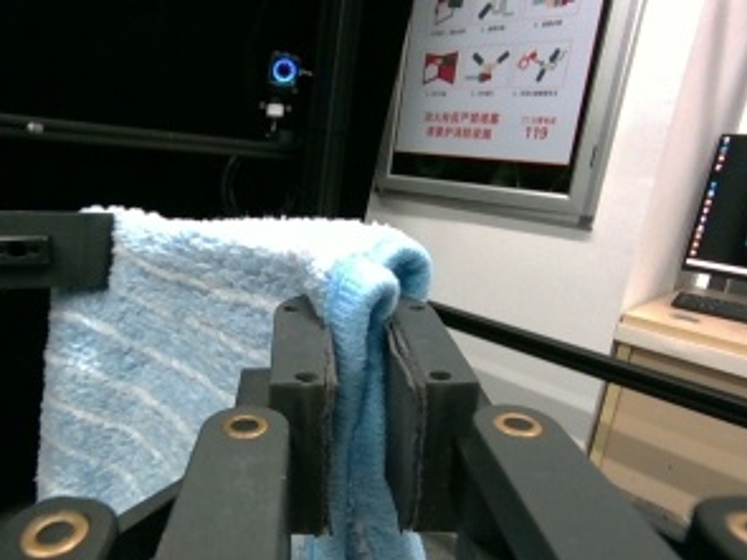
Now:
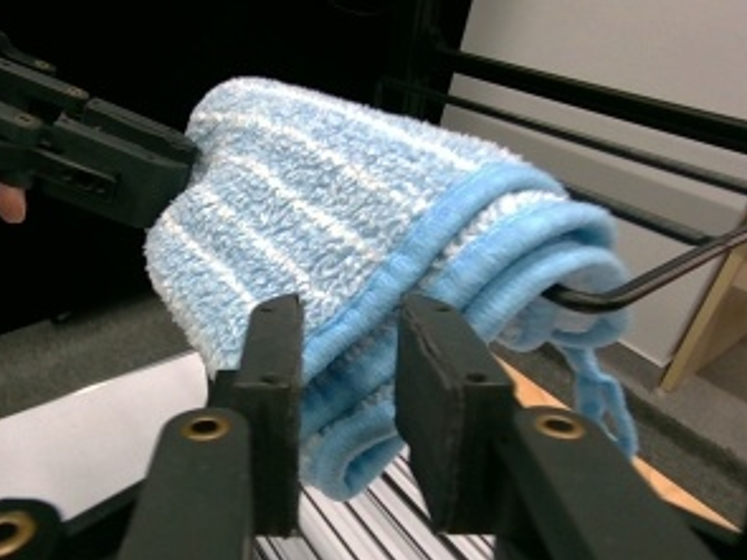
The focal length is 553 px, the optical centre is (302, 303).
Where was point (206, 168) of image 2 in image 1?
moved
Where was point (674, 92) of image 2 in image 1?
[526, 316]
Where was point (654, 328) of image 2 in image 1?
hidden
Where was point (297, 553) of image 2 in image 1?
out of view
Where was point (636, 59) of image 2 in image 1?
[493, 289]
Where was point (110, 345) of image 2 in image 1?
out of view
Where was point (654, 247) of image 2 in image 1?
hidden
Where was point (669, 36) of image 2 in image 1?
[515, 274]
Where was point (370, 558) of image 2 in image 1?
out of view
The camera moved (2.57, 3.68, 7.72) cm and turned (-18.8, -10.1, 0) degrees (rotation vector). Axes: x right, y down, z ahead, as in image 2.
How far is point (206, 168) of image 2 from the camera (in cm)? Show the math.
Match in image 1: it moved, so can't triangulate
Depth by eye ≈ 19.4 cm
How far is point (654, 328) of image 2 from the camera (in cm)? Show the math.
Match in image 1: hidden, so can't triangulate
Depth by eye ≈ 131.3 cm
